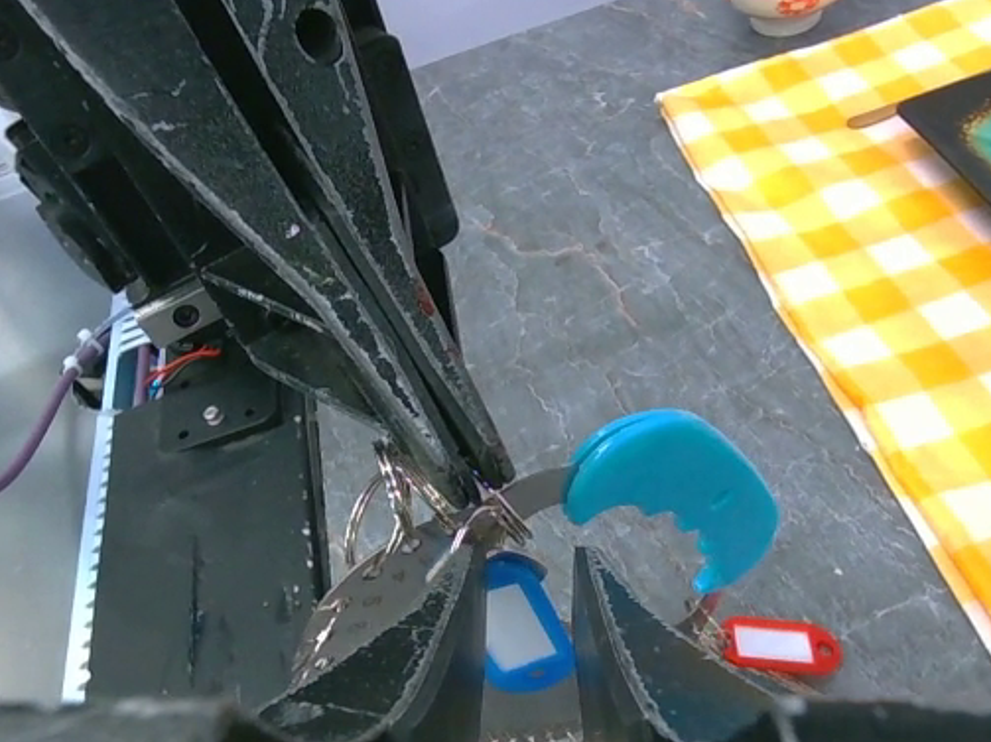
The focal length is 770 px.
> From the small red tag at 761,644, is the curved blue tag at 659,459 down or up in the frame?
A. up
B. down
A
> The small red tag at 761,644 doesn't move, so does the curved blue tag at 659,459 have to travel farther from the camera or closer to the camera to get to it?
A. closer
B. farther
B
> Hey, the gripper's getting a bit close to the curved blue tag at 659,459 — which way should it scoot sideways to back off?
A. left
B. right
A
> Along the horizontal axis, is the end effector right of the small red tag at 761,644?
A. No
B. Yes
A
